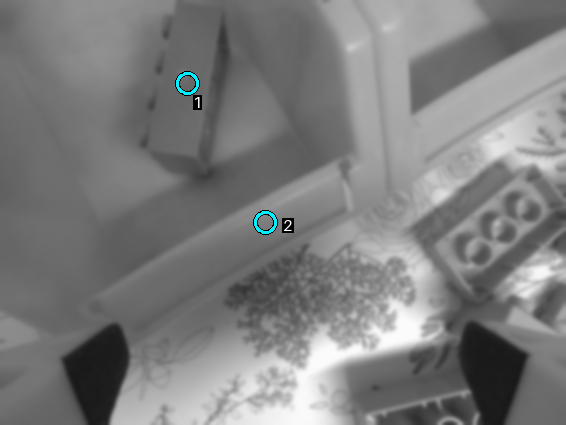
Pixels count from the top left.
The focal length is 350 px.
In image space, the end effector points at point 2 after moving up.
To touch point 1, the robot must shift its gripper 4 cm left, 6 cm up and 7 cm forward.
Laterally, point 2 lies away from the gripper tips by 1 cm left.
